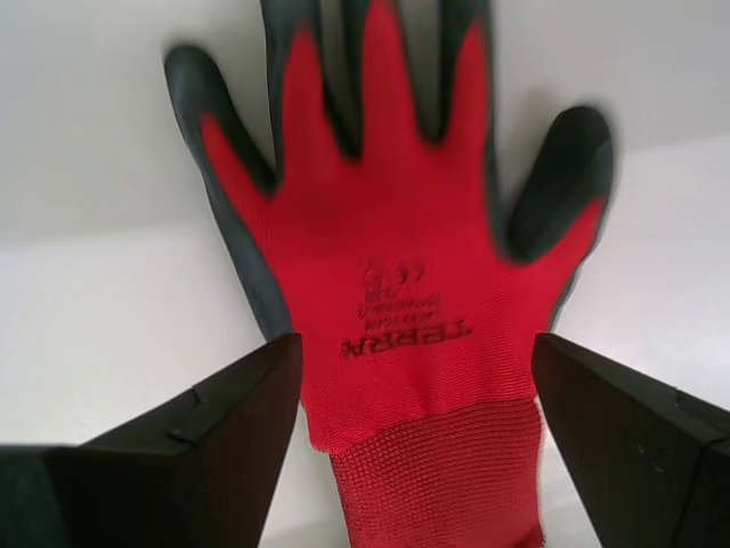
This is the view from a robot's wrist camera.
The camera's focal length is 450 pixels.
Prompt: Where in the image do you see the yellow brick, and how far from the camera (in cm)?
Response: Not in this picture.

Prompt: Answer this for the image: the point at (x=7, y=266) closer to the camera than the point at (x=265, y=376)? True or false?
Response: False.

